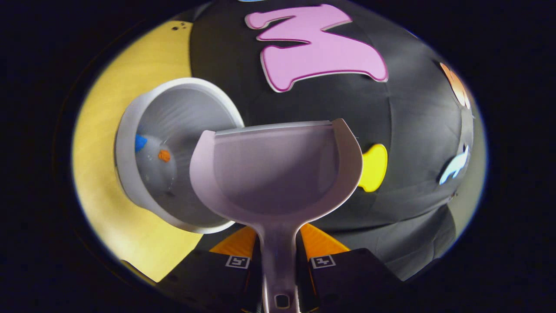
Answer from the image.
> Checking: how far is pixel [389, 191] from my camera right now, in millimeters?
371 millimeters
> I want to know how far pixel [261, 170] is from the camera. In millimeters, please.
172 millimeters
> please estimate depth for the dustpan at [278, 168]
In millimeters, please.
171 millimeters
> The dustpan at [278, 168] to pixel [293, 177], how far, in millimeters?
22 millimeters
> how far between pixel [261, 170] and pixel [334, 116]
In millimeters, please.
234 millimeters
> So how far away from us is pixel [293, 177] in this picture, in millimeters?
167 millimeters
